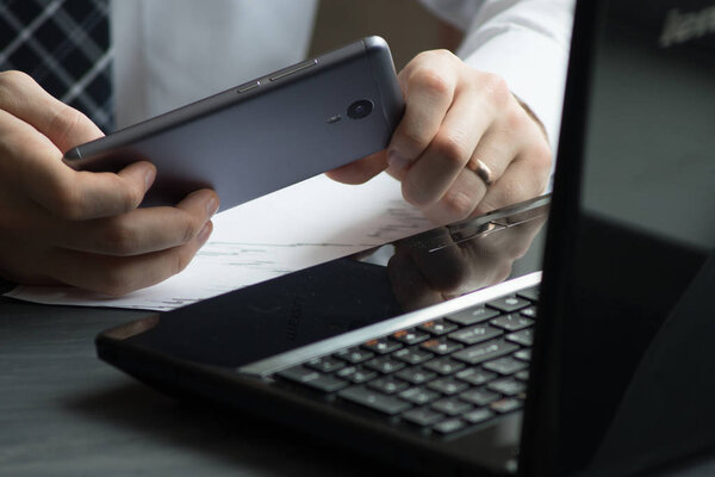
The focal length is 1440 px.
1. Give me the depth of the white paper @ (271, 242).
Approximately 0.760 m.
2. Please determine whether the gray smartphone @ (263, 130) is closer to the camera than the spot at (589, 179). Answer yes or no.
No.
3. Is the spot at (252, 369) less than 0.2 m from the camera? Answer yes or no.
No.
